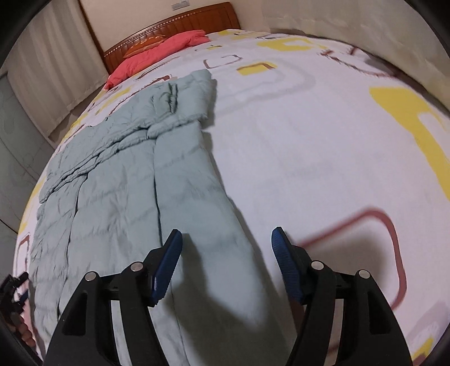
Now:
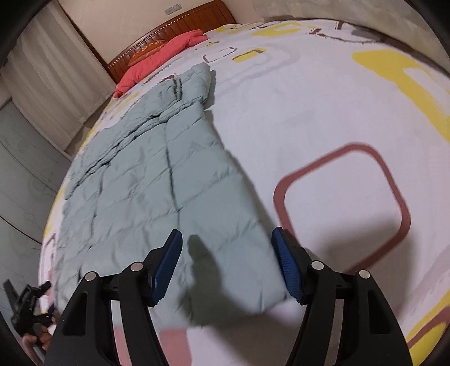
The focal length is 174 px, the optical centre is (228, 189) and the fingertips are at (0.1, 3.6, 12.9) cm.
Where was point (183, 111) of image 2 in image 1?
[177, 130]
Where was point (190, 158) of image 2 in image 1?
[184, 204]
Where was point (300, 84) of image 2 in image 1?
[318, 121]
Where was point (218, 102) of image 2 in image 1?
[219, 123]
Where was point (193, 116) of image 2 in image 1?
[189, 141]
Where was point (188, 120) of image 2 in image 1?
[182, 145]
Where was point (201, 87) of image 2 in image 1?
[200, 102]
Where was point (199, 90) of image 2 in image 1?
[198, 105]
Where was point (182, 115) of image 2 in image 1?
[175, 135]
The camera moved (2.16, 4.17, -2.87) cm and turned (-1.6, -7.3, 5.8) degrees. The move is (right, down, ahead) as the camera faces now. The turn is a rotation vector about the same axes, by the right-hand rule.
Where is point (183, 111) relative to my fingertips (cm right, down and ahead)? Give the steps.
Match in image 1: (177, 130)
Lens distortion: too large to triangulate
Estimated depth ≈ 23.4 cm
Right of the camera ≈ -6.7 cm
Down from the camera ≈ -11.6 cm
From the fingertips = (right, down, depth) − fingertips = (-6.7, -11.6, 23.4) − (0.1, 3.6, 12.9) = (-6.8, -15.2, 10.5) cm
Would the fingertips close on that exact spot? no
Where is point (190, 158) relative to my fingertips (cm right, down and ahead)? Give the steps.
Match in image 1: (184, 204)
Lens distortion: small
Without the rotation = (184, 204) rotated by (1.6, 7.3, -5.8) degrees = (208, 202)
Shift in y = 202 − 158 = 44 px
Pixels from centre = 202 − 189 = 13 px
Depth = (focal length × move down − pixels from centre × move ahead) ÷ shift = (174 × 4.17 − 13 × (-2.87)) ÷ 44 = (725.58 − (-37.31)) ÷ 44 = 762.89 ÷ 44 = 17.3 cm
Right of the camera = (x − centre x) × depth ÷ focal length = (190 − 228) × 17.3 ÷ 174 = -3.8 cm
Down from the camera = (y − centre y) × depth ÷ focal length = (158 − 189) × 17.3 ÷ 174 = -3.1 cm
From the fingertips = (right, down, depth) − fingertips = (-3.8, -3.1, 17.3) − (0.1, 3.6, 12.9) = (-3.9, -6.7, 4.4) cm
Would the fingertips close on that exact spot? no
